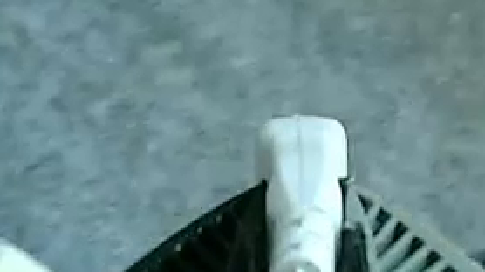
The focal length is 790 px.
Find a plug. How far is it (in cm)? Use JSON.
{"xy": [302, 150], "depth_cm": 13.2}
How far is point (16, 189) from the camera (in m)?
0.182
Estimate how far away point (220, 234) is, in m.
0.117
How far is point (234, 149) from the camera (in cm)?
21.7
